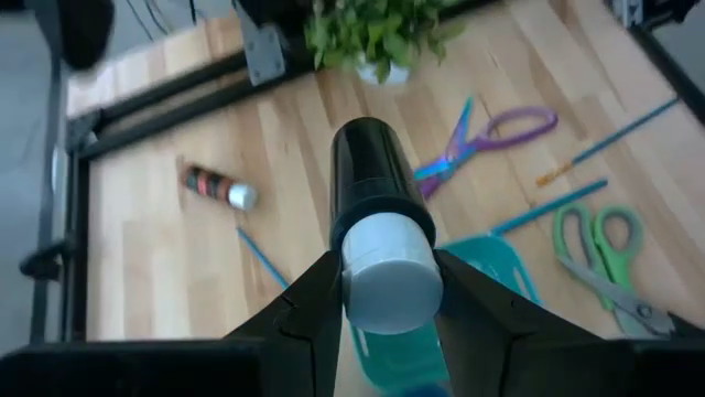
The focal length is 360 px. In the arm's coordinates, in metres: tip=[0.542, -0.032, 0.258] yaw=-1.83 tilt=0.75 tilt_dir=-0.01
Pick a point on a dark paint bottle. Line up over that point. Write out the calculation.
Dark paint bottle: pixel (375, 215)
Going straight down, the gripper lands at: (388, 264)
Offset right in the picture ≈ -0.001 m
Offset up in the picture ≈ 0.012 m
Picture right, in the arm's axes = (cos(yaw), sin(yaw)) = (cos(-1.83), sin(-1.83)) = (-0.256, -0.967)
Picture up, in the arm's axes = (-sin(yaw), cos(yaw)) = (0.967, -0.256)
Move = offset right × picture right + offset up × picture up = -0.001 × (-0.256, -0.967) + 0.012 × (0.967, -0.256) = (0.012, -0.002) m
Goal = tip + move = (0.542, -0.032) + (0.012, -0.002) = (0.554, -0.034) m
Distance to move = √(0.012² + (-0.002)²) = 0.012 m
Lined up before the move (within 0.02 m)? 0.012 < 0.02, so yes
